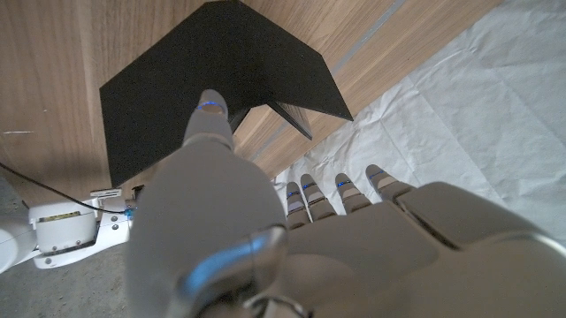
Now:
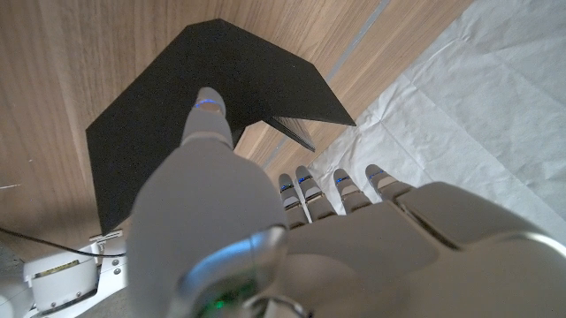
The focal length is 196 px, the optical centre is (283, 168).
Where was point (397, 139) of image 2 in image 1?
[393, 139]
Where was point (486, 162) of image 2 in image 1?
[470, 173]
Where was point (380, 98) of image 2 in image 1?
[383, 97]
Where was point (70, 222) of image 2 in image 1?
[74, 173]
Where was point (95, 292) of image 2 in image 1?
[93, 243]
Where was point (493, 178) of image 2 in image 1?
[474, 188]
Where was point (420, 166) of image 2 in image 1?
[410, 168]
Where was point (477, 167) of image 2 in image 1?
[461, 176]
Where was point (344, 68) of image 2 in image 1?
[351, 62]
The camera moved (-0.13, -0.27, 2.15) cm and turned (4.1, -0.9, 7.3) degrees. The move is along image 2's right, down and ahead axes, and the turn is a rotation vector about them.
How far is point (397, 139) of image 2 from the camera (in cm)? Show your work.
Match in image 1: (393, 139)
Lens distortion: small
With the camera's turn undone = (393, 139) rotated by (-4.1, 0.9, -7.3) degrees = (392, 139)
Shift in x = 392 − 397 = -5 px, too small to triangulate
Depth ≈ 54.1 cm
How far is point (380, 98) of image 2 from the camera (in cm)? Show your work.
Match in image 1: (383, 97)
Lens distortion: small
With the camera's turn undone = (383, 97) rotated by (-4.1, 0.9, -7.3) degrees = (376, 100)
Shift in x = 376 − 380 = -4 px, too small to triangulate
Depth ≈ 55.9 cm
